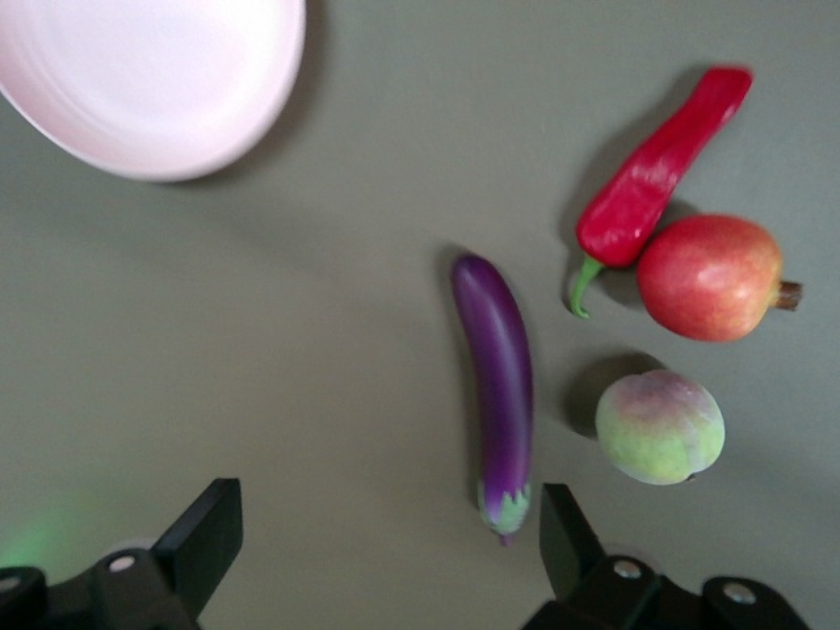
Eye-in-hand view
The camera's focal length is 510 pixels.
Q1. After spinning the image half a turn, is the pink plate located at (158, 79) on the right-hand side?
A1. yes

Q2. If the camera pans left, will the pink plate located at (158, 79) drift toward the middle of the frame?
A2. yes

